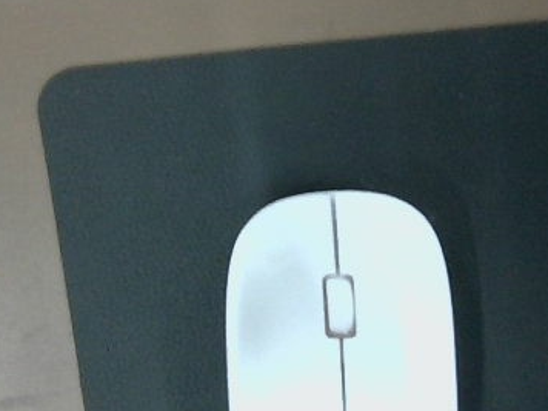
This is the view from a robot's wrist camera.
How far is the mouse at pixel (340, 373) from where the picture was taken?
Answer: 18.6 centimeters
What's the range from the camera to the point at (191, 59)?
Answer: 19.1 centimeters
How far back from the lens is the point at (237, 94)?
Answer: 19.2 centimeters
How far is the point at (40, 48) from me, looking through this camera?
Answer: 19.2 centimeters
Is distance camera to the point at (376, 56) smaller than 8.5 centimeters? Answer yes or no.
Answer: no
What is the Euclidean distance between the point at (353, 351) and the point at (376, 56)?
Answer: 7.8 centimeters
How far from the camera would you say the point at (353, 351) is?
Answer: 18.5 centimeters
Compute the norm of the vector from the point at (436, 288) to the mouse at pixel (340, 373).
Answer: 3.3 centimeters
